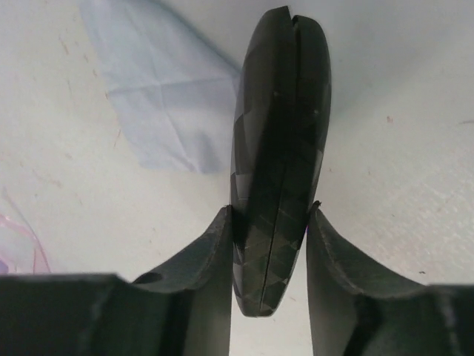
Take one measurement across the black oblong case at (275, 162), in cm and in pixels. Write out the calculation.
Actual span ≈ 3.5 cm
Endpoints: (232, 157), (320, 168)
Apparent span = √((320 - 232)² + (168 - 157)²) = 89 px
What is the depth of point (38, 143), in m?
0.294
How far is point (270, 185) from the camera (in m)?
0.118
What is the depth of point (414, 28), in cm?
13.1
